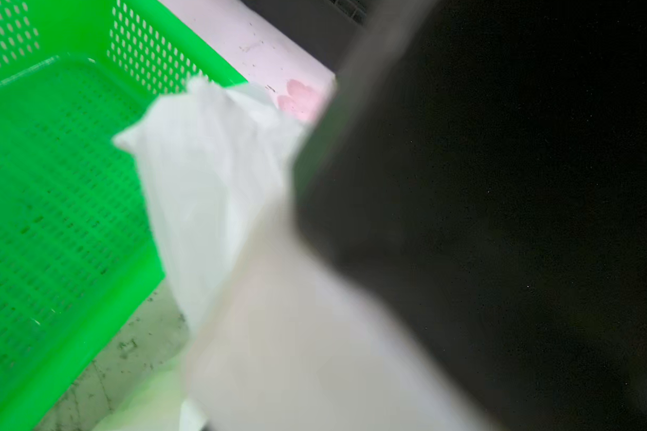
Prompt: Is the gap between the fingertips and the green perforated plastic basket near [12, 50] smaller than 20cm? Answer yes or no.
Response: No.

